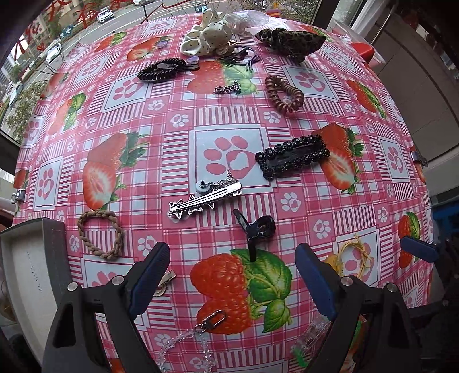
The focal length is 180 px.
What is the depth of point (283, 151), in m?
0.157
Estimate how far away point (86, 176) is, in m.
0.146
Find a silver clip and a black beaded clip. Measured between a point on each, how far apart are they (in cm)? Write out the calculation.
Silver clip: at (206, 325), depth ≈ 12.0 cm
Black beaded clip: at (297, 153), depth ≈ 15.9 cm
Offset in the image plane ≈ 17.3 cm
Depth offset = 15.9 - 12.0 = 3.9 cm
Total distance = sqrt(offset in the image plane^2 + depth offset^2) = sqrt(17.3^2 + 3.9^2) = 17.7 cm
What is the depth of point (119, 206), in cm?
14.2
